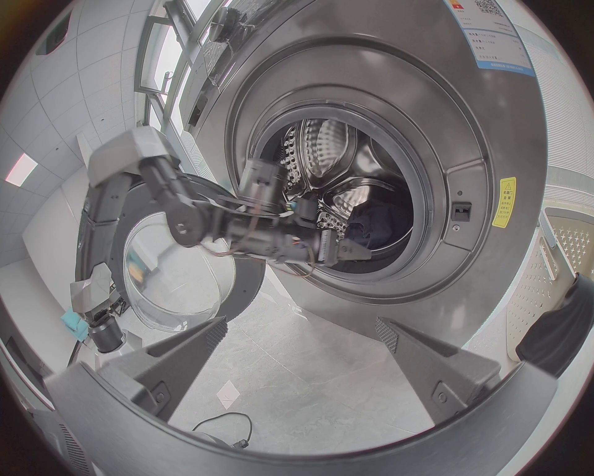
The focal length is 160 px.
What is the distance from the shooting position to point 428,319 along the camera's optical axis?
0.237 metres

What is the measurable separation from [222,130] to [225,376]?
0.829 meters

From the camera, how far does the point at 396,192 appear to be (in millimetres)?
403

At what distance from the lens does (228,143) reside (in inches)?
10.87

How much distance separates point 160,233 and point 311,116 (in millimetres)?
384

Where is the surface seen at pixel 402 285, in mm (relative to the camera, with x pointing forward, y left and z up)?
(243, -183, -84)

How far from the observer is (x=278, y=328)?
0.630m

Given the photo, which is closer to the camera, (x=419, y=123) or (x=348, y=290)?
(x=419, y=123)

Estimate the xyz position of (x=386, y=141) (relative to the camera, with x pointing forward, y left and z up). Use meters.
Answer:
(0.134, -0.090, 0.097)

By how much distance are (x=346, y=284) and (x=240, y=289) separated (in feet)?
0.923

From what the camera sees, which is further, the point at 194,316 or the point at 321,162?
the point at 321,162

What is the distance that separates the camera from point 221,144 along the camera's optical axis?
28.7cm

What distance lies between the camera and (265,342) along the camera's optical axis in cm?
59.0

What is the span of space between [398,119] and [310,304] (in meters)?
0.567

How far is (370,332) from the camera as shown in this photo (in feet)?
1.383

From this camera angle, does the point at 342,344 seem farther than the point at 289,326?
No

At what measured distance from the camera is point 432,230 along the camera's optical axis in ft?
0.522
